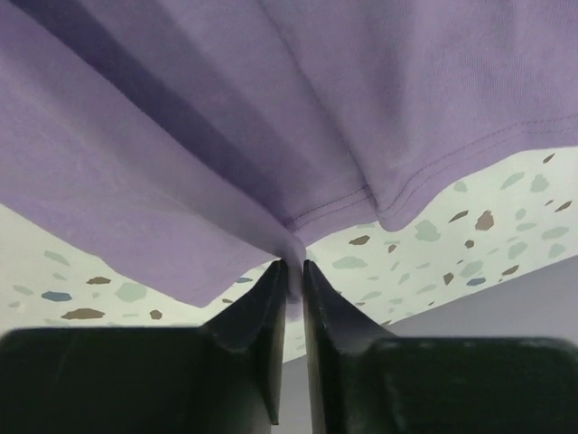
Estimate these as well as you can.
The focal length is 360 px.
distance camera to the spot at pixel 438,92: 14 centimeters
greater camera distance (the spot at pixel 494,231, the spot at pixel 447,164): The spot at pixel 494,231
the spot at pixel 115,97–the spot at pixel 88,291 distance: 14 centimeters
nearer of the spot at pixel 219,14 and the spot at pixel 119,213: The spot at pixel 219,14
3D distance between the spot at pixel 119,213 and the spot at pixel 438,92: 15 centimeters
